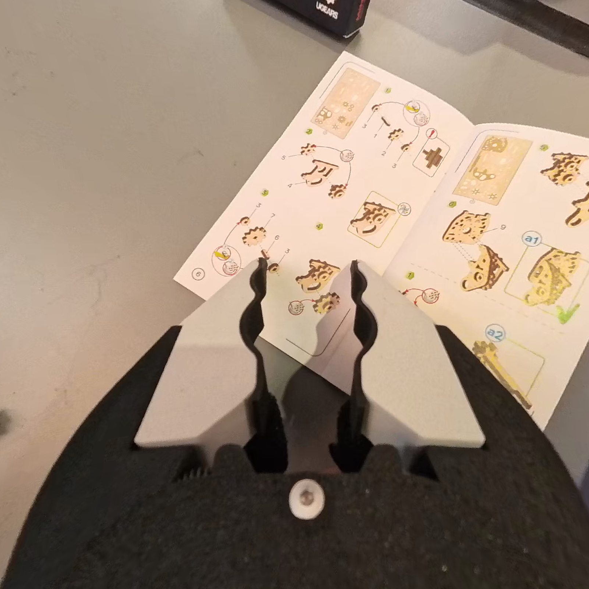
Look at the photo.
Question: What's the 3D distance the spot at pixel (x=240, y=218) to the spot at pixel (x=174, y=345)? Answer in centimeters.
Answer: About 9.2 centimeters

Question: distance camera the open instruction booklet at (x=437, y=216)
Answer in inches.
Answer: About 6.0 inches

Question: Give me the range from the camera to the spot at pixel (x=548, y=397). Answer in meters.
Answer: About 0.136 meters

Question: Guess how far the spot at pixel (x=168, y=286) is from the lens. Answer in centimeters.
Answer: About 15.7 centimeters

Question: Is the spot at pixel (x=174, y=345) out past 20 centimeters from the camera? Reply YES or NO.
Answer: NO

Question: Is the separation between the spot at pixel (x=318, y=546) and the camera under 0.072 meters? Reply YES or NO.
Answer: YES

